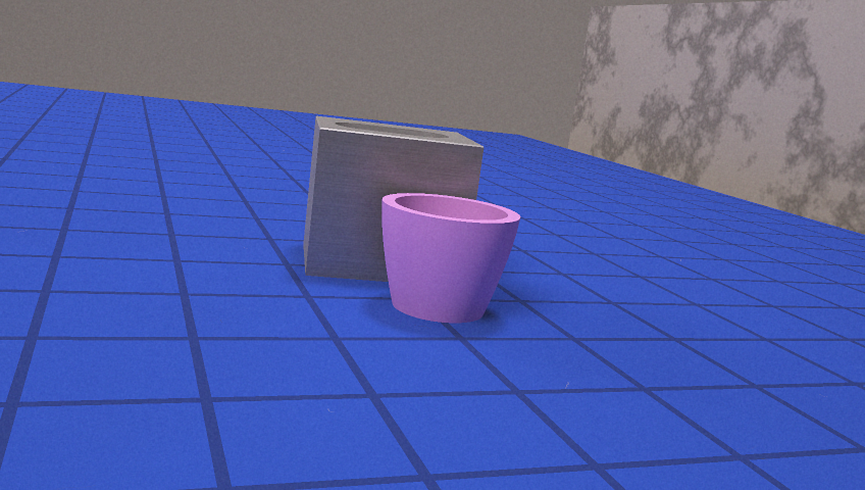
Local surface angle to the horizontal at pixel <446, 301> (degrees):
74 degrees
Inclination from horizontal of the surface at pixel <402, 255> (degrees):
78 degrees
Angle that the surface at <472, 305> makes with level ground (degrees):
74 degrees
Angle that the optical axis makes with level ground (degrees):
13 degrees
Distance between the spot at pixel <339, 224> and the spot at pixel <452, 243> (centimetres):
6 centimetres
